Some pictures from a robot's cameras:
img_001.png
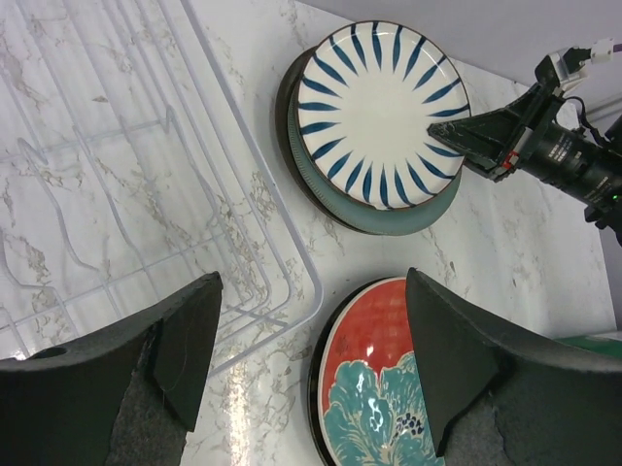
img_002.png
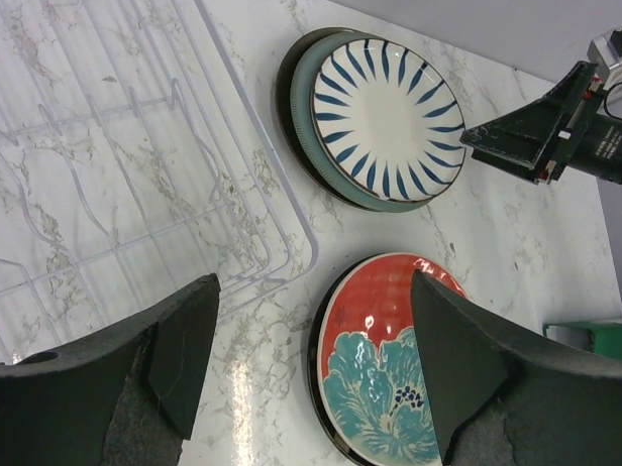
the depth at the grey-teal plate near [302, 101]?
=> About 0.409 meters.
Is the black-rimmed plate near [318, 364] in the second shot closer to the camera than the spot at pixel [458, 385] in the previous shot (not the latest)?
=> No.
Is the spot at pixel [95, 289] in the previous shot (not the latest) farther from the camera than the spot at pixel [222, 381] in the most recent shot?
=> No.
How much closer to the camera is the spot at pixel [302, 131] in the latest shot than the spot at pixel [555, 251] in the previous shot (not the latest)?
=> 0.216 meters.
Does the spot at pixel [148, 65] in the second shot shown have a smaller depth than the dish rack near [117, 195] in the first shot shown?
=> No.
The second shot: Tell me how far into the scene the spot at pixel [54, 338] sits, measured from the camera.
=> About 0.303 meters.
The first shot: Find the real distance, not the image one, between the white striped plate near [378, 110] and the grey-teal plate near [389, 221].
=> About 0.122 meters.
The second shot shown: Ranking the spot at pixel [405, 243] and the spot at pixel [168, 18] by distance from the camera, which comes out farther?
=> The spot at pixel [405, 243].
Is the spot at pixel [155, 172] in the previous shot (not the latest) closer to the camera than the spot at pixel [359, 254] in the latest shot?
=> Yes.
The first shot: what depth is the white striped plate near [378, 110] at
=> About 0.417 meters.
